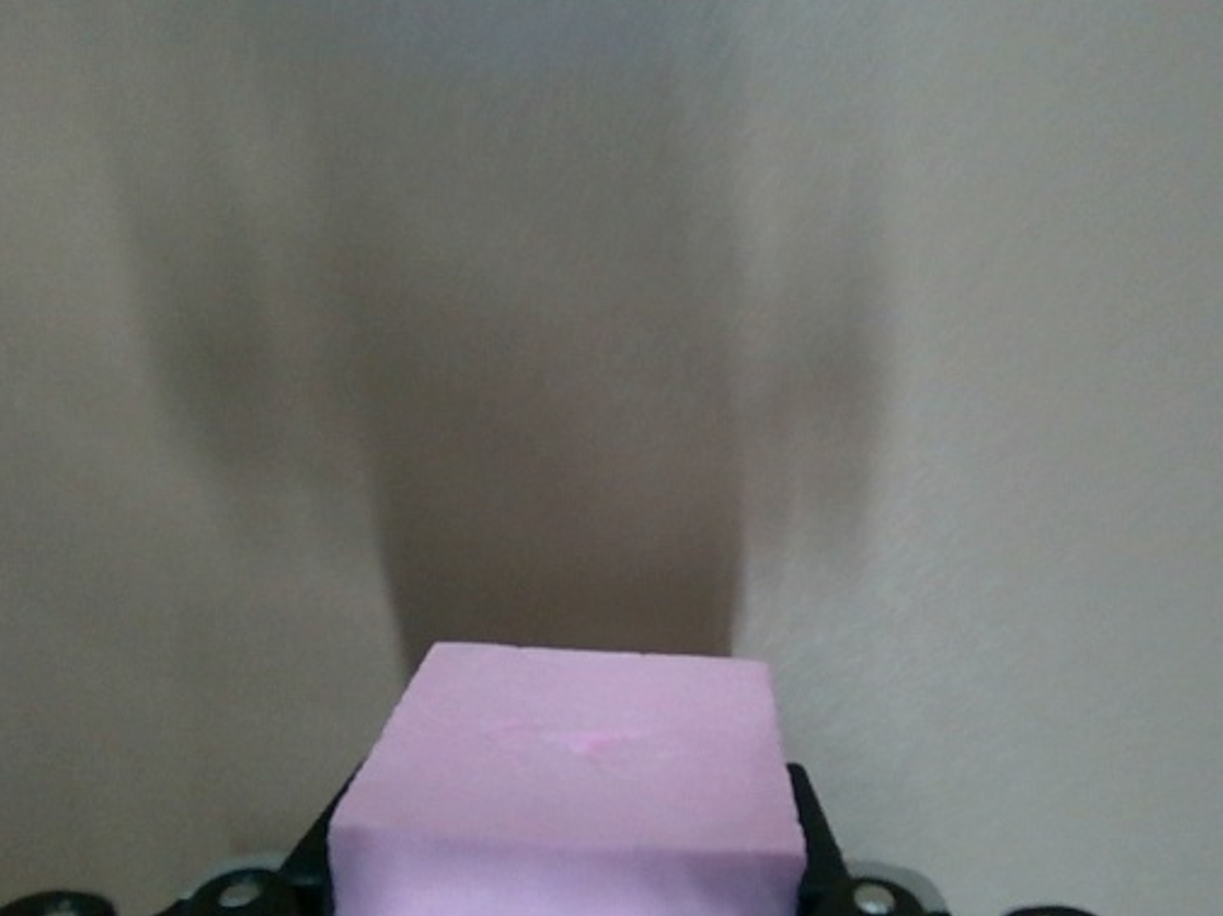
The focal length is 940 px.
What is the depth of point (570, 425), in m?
0.189
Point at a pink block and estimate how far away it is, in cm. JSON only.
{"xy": [567, 859], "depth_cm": 11.5}
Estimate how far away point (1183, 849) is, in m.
0.203
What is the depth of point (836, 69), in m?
0.169
